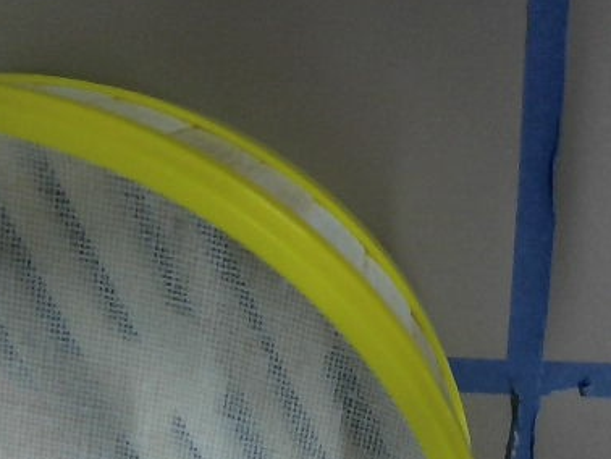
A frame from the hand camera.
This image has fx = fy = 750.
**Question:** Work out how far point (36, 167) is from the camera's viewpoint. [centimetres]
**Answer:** 17.2 cm

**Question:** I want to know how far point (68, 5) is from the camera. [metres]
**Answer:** 0.190 m

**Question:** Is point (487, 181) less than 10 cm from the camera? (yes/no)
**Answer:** No

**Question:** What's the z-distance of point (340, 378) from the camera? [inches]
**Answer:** 6.8 in

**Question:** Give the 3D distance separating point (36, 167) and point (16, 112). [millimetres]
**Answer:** 40 mm

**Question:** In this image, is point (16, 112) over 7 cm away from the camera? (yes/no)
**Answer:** Yes

